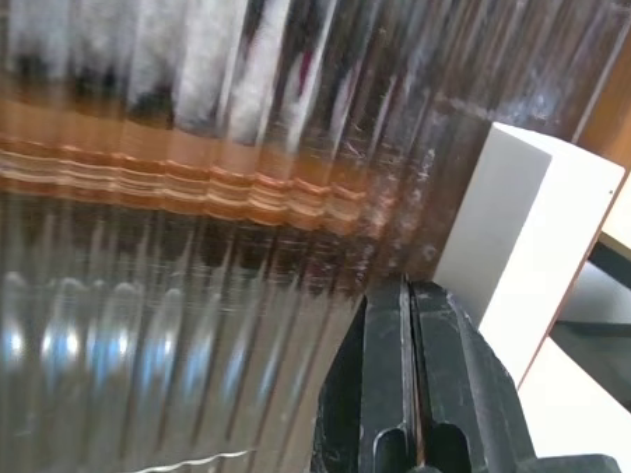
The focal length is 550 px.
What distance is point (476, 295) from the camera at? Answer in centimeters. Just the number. 10.4
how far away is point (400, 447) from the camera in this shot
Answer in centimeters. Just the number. 7.1
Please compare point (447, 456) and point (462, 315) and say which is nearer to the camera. point (447, 456)
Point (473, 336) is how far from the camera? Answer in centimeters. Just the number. 8.6
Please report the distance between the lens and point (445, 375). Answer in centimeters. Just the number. 7.6
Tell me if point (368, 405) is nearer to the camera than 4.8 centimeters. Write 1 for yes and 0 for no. 0
